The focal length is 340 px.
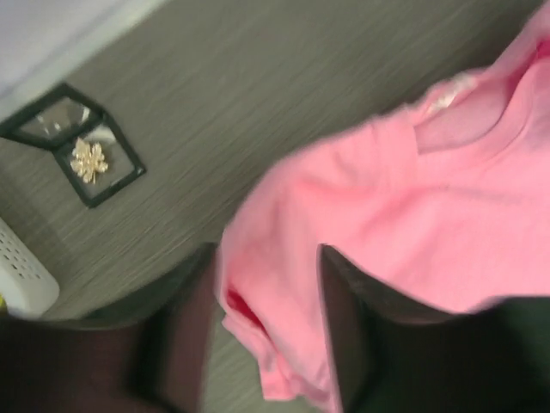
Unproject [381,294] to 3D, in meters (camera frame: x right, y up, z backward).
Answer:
(0.027, -0.022, -0.087)

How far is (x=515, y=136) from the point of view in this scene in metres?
0.272

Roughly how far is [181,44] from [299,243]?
24.7cm

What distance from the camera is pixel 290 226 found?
10.51 inches

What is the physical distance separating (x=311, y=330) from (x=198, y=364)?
0.576ft

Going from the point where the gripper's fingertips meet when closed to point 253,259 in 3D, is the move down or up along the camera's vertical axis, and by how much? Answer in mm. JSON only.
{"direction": "down", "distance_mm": 23}

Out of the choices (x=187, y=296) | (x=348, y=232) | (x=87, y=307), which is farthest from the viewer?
(x=87, y=307)

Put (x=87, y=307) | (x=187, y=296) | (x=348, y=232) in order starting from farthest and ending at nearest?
(x=87, y=307) > (x=348, y=232) > (x=187, y=296)

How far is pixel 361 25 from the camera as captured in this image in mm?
348

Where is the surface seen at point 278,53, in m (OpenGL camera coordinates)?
(0.003, 0.160, -0.348)

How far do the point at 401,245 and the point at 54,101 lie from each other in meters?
0.311

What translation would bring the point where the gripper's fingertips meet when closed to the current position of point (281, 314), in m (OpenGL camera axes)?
(0.008, -0.066, -0.120)

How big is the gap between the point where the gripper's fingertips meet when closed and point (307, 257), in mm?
123

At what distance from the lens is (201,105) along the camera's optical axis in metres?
0.348

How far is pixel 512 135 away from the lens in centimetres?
27.2

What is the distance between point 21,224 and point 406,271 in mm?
376

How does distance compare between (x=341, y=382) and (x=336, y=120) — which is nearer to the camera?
(x=341, y=382)

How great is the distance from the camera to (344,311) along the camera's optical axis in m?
0.096

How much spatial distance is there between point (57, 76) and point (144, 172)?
0.149m

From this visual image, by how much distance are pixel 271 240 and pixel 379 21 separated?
0.257m

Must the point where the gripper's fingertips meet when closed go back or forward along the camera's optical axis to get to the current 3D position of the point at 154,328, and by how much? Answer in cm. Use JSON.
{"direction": "back", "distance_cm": 8.2}

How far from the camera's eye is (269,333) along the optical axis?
0.273 metres

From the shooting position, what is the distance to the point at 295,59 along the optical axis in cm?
34.8

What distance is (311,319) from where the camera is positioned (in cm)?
26.7

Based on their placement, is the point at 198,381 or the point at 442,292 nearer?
the point at 198,381

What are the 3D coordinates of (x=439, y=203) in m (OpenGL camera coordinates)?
(0.134, 0.004, -0.275)

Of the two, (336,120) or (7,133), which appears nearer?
(7,133)
